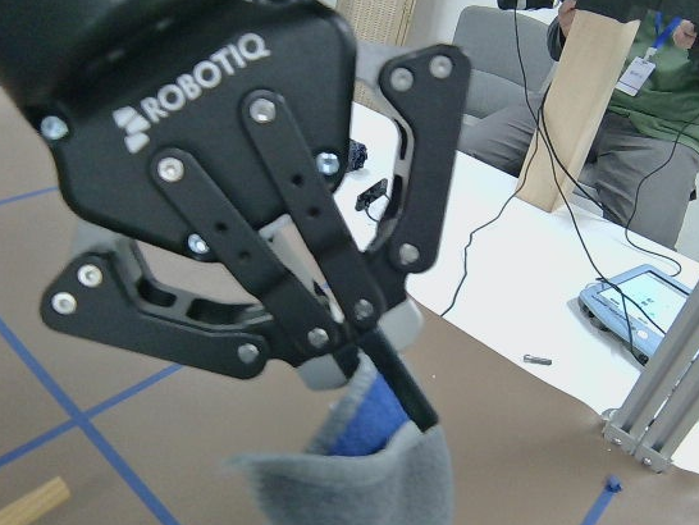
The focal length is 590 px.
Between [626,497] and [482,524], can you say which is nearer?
[482,524]

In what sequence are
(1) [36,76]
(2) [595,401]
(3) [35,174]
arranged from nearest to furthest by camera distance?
(1) [36,76], (2) [595,401], (3) [35,174]

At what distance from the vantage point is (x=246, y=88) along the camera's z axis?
0.133m

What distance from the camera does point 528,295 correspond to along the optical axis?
3.270 ft

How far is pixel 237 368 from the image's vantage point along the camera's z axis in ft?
0.531

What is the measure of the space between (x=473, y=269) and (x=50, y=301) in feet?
3.063

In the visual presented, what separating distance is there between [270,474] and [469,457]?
47.5cm

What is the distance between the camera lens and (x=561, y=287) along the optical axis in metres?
1.029

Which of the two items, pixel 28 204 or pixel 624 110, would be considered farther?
pixel 624 110

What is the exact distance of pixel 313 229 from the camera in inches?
5.65

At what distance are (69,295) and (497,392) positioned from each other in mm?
574

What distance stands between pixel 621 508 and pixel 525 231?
69.7 cm

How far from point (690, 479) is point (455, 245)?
584 millimetres

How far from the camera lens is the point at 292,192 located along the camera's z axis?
14.1 centimetres

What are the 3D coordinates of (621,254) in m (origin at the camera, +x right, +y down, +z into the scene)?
(0.539, -0.017, 1.158)

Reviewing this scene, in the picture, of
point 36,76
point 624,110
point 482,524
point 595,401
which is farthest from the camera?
point 624,110

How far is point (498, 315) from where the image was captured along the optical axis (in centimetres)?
93.9

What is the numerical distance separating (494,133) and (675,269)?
0.575m

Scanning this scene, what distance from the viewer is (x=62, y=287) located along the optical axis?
0.500 ft

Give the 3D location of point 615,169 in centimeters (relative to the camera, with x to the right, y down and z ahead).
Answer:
(63.6, -22.2, 139.8)

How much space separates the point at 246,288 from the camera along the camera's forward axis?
5.84 inches

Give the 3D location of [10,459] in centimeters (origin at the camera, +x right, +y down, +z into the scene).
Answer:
(-29.1, 16.9, 51.7)

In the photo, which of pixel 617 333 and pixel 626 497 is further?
pixel 617 333
